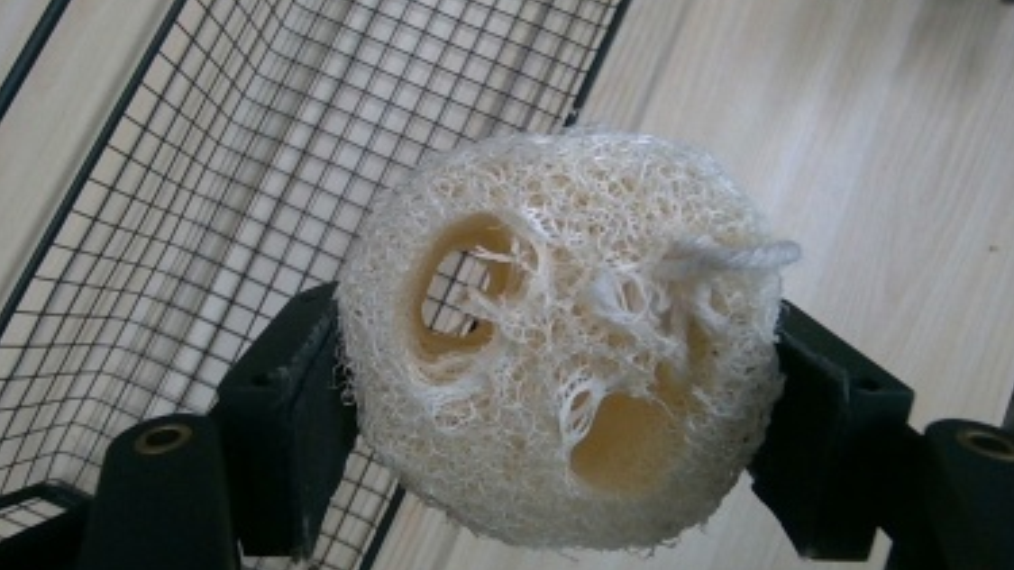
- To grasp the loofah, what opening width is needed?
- 0.058 m
